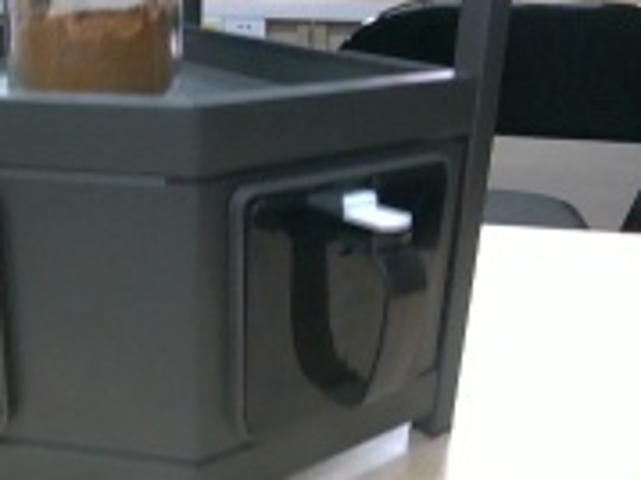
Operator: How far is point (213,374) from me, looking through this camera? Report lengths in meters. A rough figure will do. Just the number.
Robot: 0.23
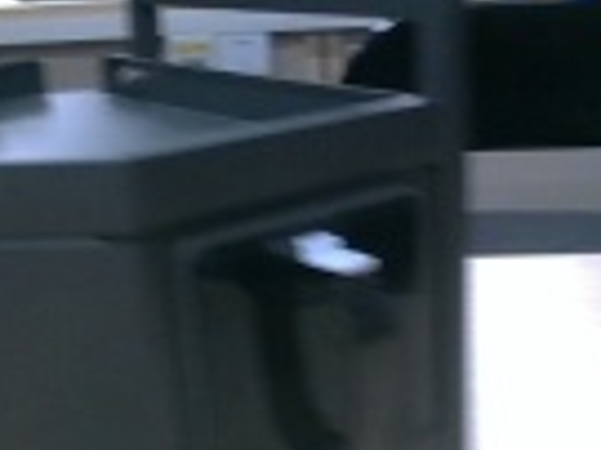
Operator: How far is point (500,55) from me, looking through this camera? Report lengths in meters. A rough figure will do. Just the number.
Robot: 0.98
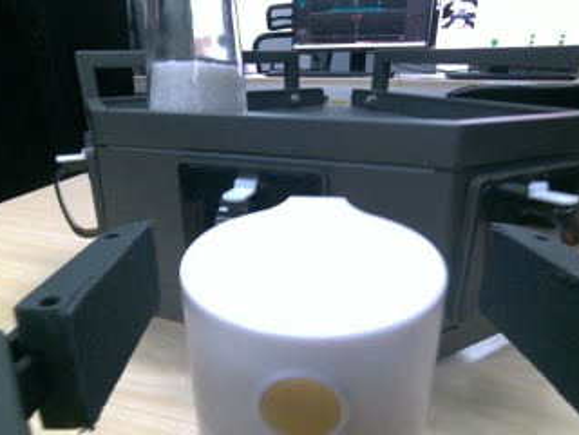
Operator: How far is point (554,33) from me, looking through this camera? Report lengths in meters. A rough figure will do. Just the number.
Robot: 1.50
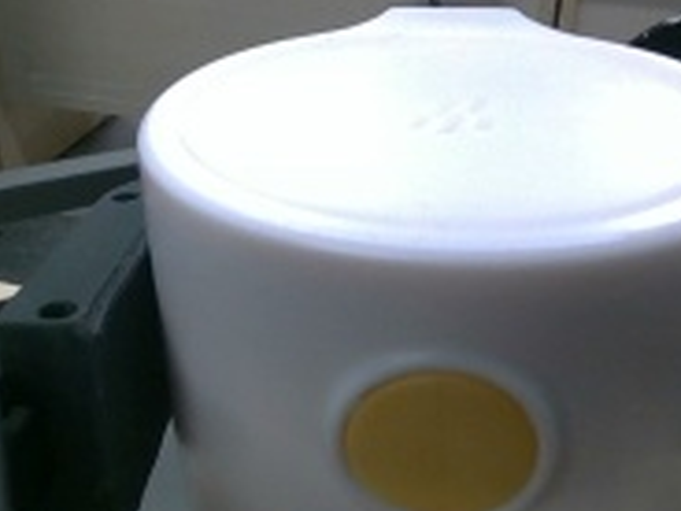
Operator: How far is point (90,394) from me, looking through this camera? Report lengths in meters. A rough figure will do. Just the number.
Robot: 0.07
